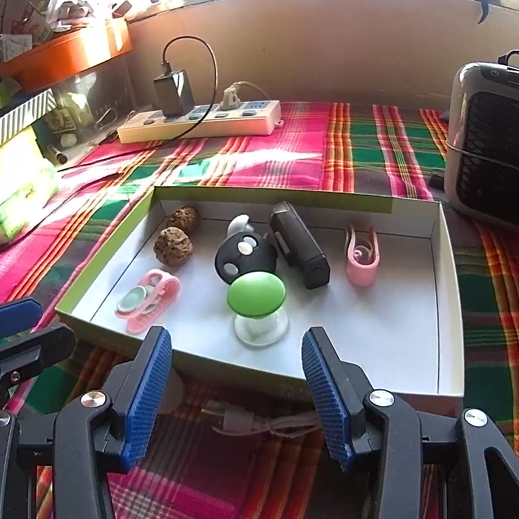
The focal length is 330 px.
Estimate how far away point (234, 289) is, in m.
0.19
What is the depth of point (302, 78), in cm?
52.6
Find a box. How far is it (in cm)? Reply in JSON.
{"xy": [399, 328], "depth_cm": 18.0}
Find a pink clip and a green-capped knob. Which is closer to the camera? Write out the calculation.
Pink clip: at (159, 287), depth ≈ 21.5 cm
Green-capped knob: at (255, 294), depth ≈ 18.3 cm
Compare the depths: 18.3 < 21.5
Answer: green-capped knob
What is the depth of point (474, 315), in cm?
17.2
